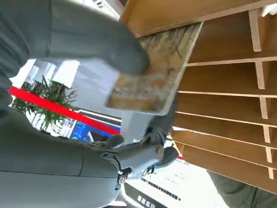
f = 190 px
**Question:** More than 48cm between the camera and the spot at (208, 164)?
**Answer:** No.

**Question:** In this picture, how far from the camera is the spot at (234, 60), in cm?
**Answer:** It's about 10.7cm away.

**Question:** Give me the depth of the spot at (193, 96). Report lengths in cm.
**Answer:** It's about 17.3cm away.

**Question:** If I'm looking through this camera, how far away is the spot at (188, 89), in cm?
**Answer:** Somewhere near 14.7cm.

